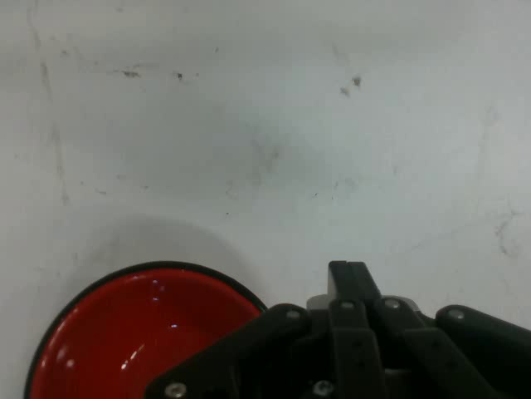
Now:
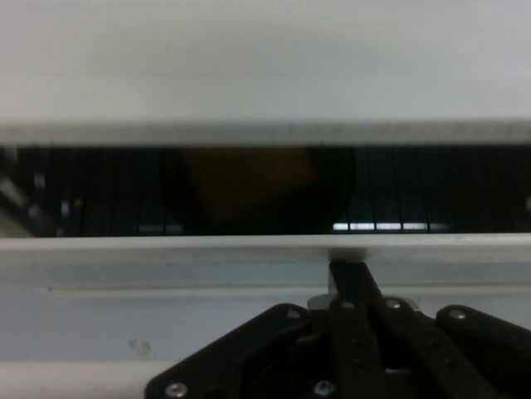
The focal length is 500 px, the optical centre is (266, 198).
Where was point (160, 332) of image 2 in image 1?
out of view
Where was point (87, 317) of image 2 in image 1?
out of view
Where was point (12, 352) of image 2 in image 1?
out of view
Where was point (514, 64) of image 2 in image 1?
out of view
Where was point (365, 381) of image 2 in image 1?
on the gripper
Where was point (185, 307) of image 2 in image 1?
out of view
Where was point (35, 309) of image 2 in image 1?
out of view
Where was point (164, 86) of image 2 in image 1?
out of view
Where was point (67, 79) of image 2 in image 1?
out of view
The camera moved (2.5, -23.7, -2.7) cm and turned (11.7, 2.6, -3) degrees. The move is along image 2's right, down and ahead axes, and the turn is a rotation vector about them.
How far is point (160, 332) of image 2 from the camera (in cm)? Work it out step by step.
Match in image 1: out of view, so can't triangulate
Depth by eye ≈ 45.0 cm
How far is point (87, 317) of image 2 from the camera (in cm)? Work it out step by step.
Match in image 1: out of view, so can't triangulate
Depth by eye ≈ 45.5 cm
